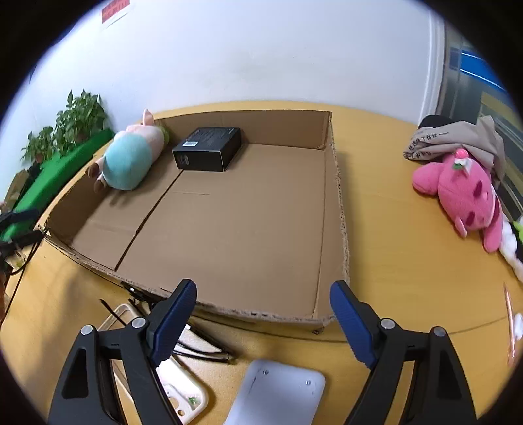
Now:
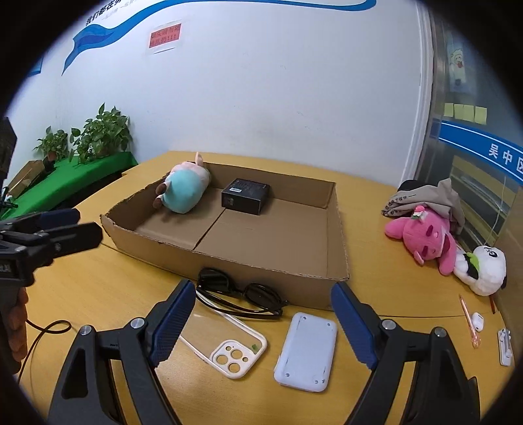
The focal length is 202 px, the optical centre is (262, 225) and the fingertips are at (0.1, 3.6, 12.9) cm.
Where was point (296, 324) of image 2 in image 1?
[250, 382]
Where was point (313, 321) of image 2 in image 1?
[281, 377]
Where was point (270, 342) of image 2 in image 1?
[217, 393]
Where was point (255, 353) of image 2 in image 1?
[193, 409]
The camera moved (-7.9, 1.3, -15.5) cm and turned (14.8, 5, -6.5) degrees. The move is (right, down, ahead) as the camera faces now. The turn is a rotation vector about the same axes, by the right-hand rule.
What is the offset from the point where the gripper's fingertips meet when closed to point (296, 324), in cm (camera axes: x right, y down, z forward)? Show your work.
In image 1: (250, 382)
Lens distortion: too large to triangulate
Estimated depth ≈ 24.1 cm
Right of the camera ≈ 4.5 cm
Down from the camera ≈ 13.0 cm
From the fingertips = (right, down, depth) - fingertips = (4.5, 13.0, 24.1) - (0.1, 3.6, 12.9) = (4.4, 9.4, 11.2) cm
Between the fingers? no
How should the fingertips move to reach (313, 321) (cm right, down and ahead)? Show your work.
In image 1: (281, 377)
Lens distortion: too large to triangulate
Estimated depth ≈ 24.4 cm
Right of the camera ≈ 7.0 cm
Down from the camera ≈ 12.9 cm
From the fingertips = (right, down, depth) - fingertips = (7.0, 12.9, 24.4) - (0.1, 3.6, 12.9) = (6.9, 9.3, 11.5) cm
Between the fingers? no
